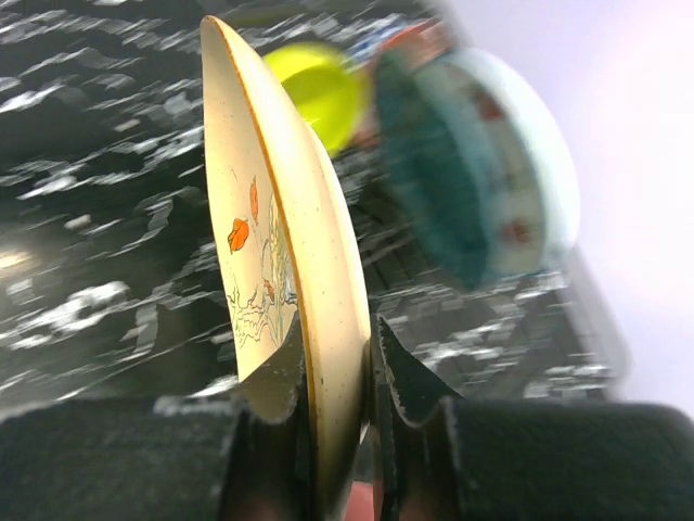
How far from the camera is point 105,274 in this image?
30.9 centimetres

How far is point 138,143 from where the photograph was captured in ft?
1.12

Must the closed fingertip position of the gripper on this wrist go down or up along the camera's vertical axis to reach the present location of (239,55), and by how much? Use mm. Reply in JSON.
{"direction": "up", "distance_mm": 73}

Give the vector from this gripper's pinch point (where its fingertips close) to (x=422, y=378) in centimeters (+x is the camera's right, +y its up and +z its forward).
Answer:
(1.6, -0.4, -6.2)

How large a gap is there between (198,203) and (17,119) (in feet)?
0.45

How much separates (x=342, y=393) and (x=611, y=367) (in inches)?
24.42

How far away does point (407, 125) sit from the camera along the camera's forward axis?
0.36 metres

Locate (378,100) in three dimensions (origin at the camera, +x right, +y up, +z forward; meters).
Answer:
(0.024, 0.143, 0.369)

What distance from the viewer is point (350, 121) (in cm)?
36.2

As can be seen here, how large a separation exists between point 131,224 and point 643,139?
1.683ft

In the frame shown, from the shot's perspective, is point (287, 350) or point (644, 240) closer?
point (287, 350)

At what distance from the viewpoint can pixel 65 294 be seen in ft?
0.97

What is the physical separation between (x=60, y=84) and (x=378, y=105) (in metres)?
0.26

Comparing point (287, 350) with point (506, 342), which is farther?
point (506, 342)

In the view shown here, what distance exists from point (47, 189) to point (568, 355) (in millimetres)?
587

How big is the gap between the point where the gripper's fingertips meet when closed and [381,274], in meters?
0.28

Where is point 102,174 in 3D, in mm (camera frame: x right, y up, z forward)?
(-192, 70, 324)

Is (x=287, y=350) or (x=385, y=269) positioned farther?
(x=385, y=269)

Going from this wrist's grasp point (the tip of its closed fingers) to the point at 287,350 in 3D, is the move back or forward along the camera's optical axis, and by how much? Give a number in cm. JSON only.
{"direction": "back", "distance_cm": 4.4}

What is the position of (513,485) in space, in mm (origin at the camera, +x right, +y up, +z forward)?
(11, -15, 29)

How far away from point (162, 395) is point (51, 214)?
6.00 inches

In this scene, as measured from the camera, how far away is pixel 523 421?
0.03 meters

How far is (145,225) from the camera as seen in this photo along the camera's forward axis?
331 mm

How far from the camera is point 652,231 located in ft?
1.58

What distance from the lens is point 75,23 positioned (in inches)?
13.37

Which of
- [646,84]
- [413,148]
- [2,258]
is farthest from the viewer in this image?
[646,84]

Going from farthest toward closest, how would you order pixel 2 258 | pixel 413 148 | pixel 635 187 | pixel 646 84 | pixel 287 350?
pixel 635 187
pixel 646 84
pixel 413 148
pixel 2 258
pixel 287 350
